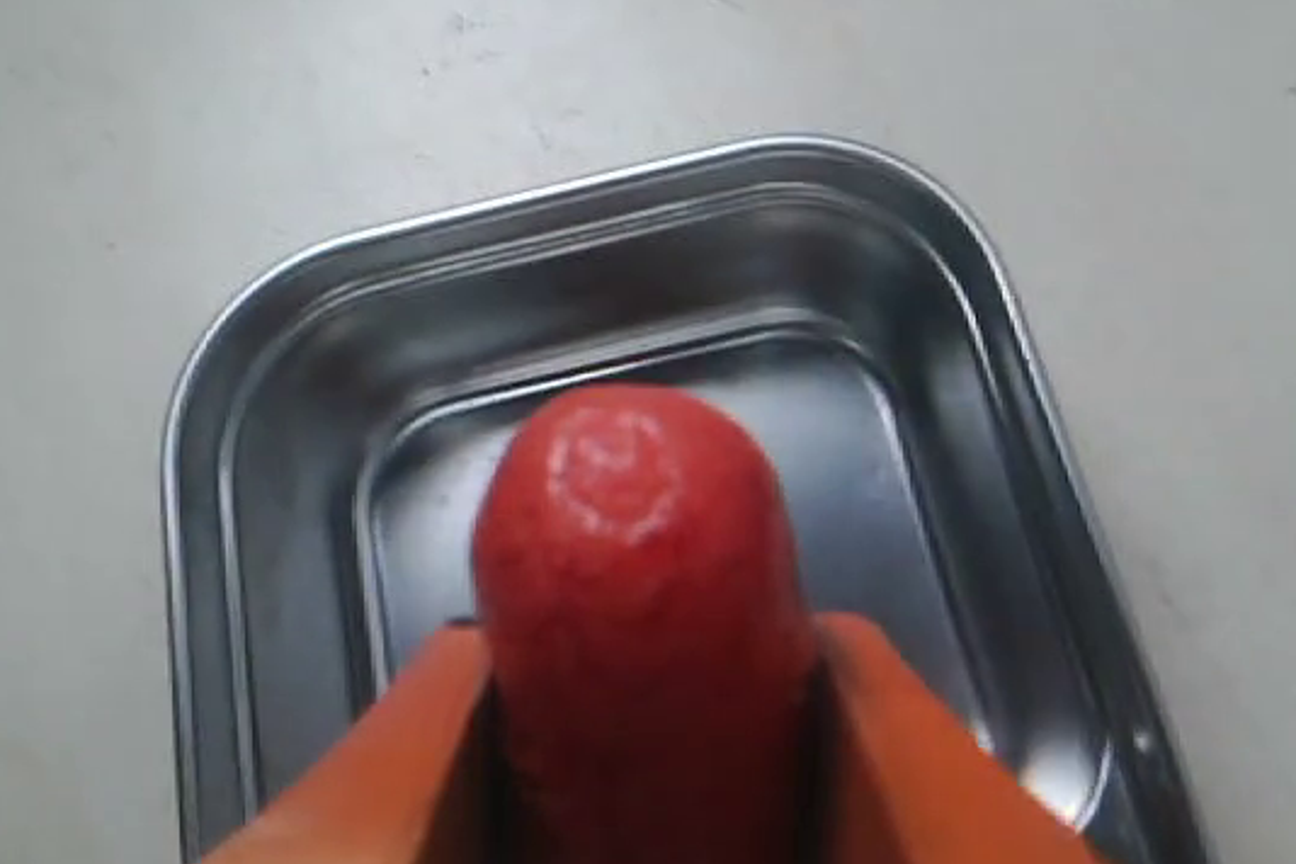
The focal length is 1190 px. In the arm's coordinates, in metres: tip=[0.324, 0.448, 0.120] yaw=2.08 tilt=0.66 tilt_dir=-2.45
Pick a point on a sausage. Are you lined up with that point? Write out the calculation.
Sausage: pixel (632, 583)
Spot straight below the gripper: (733, 724)
Gap right in the picture ≈ 0.003 m
Gap up in the picture ≈ 0.007 m
Picture right, in the arm's axes = (cos(yaw), sin(yaw)) = (cos(2.08), sin(2.08)) = (-0.487, 0.873)
Picture up, in the arm's axes = (-sin(yaw), cos(yaw)) = (-0.873, -0.487)
Move = gap right · picture right + gap up · picture up = 0.003 · (-0.487, 0.873) + 0.007 · (-0.873, -0.487) = (-0.008, -0.001) m
Target = tip + move = (0.324, 0.448) + (-0.008, -0.001) = (0.316, 0.447) m
Distance to move = √((-0.008)² + (-0.001)²) = 0.008 m
Lined up (within 0.02 m)? 0.008 < 0.02, so yes
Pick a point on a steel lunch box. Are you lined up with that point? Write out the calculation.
Steel lunch box: pixel (280, 464)
Spot straight below the gripper: (733, 724)
Gap right in the picture ≈ -0.084 m
Gap up in the picture ≈ 0.046 m
Picture right, in the arm's axes = (cos(yaw), sin(yaw)) = (cos(2.08), sin(2.08)) = (-0.487, 0.873)
Picture up, in the arm's axes = (-sin(yaw), cos(yaw)) = (-0.873, -0.487)
Move = gap right · picture right + gap up · picture up = -0.084 · (-0.487, 0.873) + 0.046 · (-0.873, -0.487) = (0.001, -0.096) m
Target = tip + move = (0.324, 0.448) + (0.001, -0.096) = (0.325, 0.352) m
Distance to move = √(0.001² + (-0.096)²) = 0.096 m
Lined up (within 0.02 m)? 0.096 ≥ 0.02, so no
